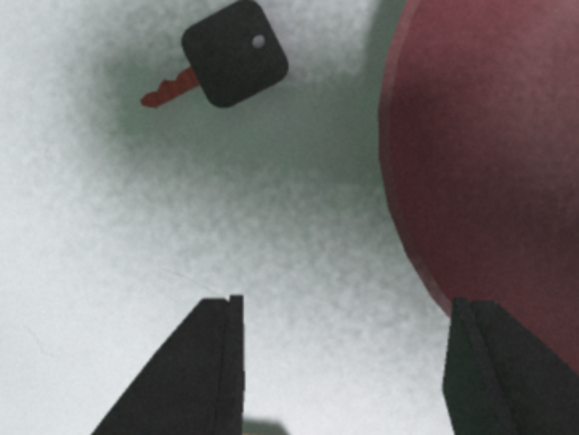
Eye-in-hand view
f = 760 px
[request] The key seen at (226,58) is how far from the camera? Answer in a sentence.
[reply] The key seen at (226,58) sits 22.4 centimeters from the camera.
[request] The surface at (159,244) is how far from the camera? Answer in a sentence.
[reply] The surface at (159,244) sits 23.6 centimeters from the camera.
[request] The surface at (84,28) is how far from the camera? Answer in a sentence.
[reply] The surface at (84,28) sits 23.1 centimeters from the camera.
